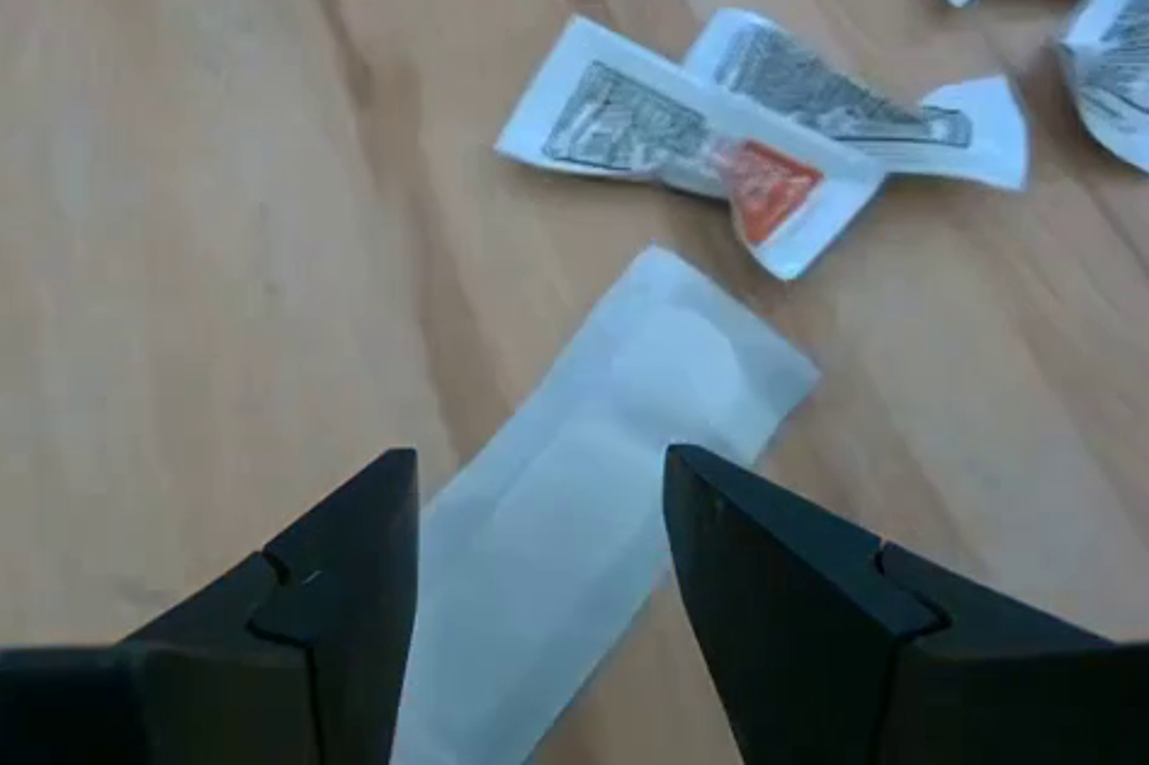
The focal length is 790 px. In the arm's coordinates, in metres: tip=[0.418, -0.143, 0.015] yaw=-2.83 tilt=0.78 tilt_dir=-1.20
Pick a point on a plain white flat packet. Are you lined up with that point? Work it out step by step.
Plain white flat packet: at (615, 462)
Where the gripper would land if lowered vertically: (533, 498)
Offset right in the image ~ 0.013 m
Offset up in the image ~ 0.005 m
Image right, in the arm's axes = (cos(yaw), sin(yaw)) = (cos(-2.83), sin(-2.83)) = (-0.952, -0.307)
Image up, in the arm's axes = (-sin(yaw), cos(yaw)) = (0.307, -0.952)
Move = offset right * image right + offset up * image up = 0.013 * (-0.952, -0.307) + 0.005 * (0.307, -0.952) = (-0.011, -0.009) m
Goal = tip + move = (0.418, -0.143) + (-0.011, -0.009) = (0.407, -0.152) m
Length of the move = sqrt((-0.011)**2 + (-0.009)**2) = 0.014 m
Lined up (within 0.02 m)? 0.014 < 0.02, so yes
